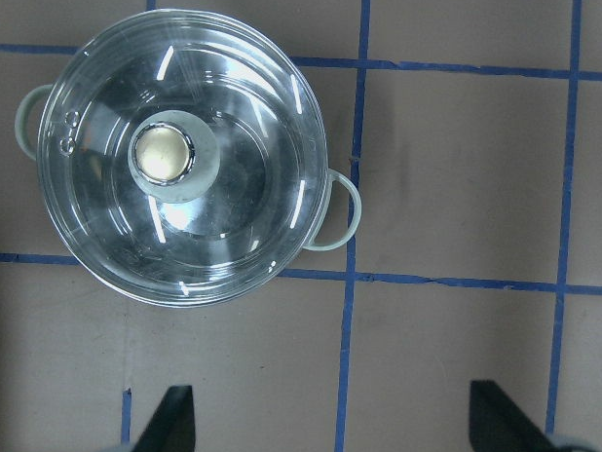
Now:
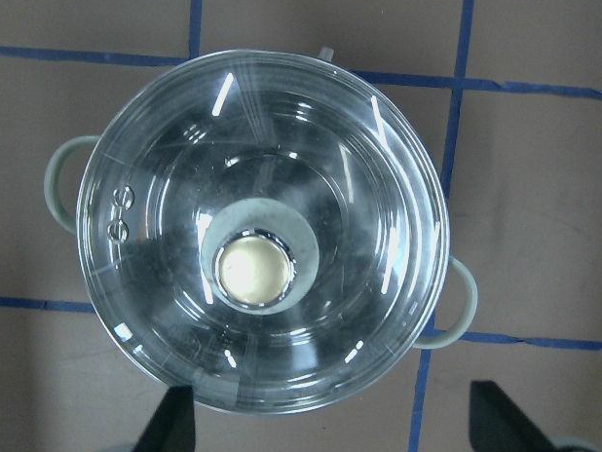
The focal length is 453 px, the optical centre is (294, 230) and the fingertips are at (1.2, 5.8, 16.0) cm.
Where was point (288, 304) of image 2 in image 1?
[195, 190]
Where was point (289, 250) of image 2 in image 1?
[191, 143]
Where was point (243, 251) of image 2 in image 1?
[154, 139]
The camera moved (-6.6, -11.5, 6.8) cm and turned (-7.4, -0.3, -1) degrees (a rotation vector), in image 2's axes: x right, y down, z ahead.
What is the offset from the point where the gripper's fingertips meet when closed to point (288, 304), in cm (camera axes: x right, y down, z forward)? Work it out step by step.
Match in image 1: (195, 190)
Lens distortion: small
With the camera's turn undone = (195, 190) rotated by (7.4, 0.3, 1) degrees = (197, 128)
Parallax in y = 128 - 304 = -176 px
Pixels from centre = 128 - 230 = -102 px
Depth = (focal length * move down - pixels from centre * move ahead) / parallax = (453 * (-11.5) - (-102) * 6.8) / (-176) = (-5209.5 - (-693.6)) / (-176) = -4515.9 / (-176) = 25.7 cm
Right of the camera = (x - centre x) * depth / focal length = (288 - 294) * 25.7 / 453 = -0.3 cm
Down from the camera = (y - centre y) * depth / focal length = (304 - 230) * 25.7 / 453 = 4.2 cm
Offset = (right, down, depth) - fingertips = (-0.3, 4.2, 25.7) - (1.2, 5.8, 16.0) = (-1.5, -1.6, 9.7) cm
Is that point where the fingertips would close? no
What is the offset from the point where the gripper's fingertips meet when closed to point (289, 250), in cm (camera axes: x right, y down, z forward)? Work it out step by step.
Match in image 1: (191, 143)
Lens distortion: small
With the camera's turn undone = (191, 143) rotated by (7.4, 0.3, 1) degrees = (192, 79)
Parallax in y = 79 - 250 = -171 px
Pixels from centre = 79 - 230 = -151 px
Depth = (focal length * move down - pixels from centre * move ahead) / parallax = (453 * (-11.5) - (-151) * 6.8) / (-171) = (-5209.5 - (-1026.8)) / (-171) = -4182.7 / (-171) = 24.5 cm
Right of the camera = (x - centre x) * depth / focal length = (289 - 294) * 24.5 / 453 = -0.3 cm
Down from the camera = (y - centre y) * depth / focal length = (250 - 230) * 24.5 / 453 = 1.1 cm
Offset = (right, down, depth) - fingertips = (-0.3, 1.1, 24.5) - (1.2, 5.8, 16.0) = (-1.5, -4.7, 8.5) cm
Is that point where the fingertips would close? no
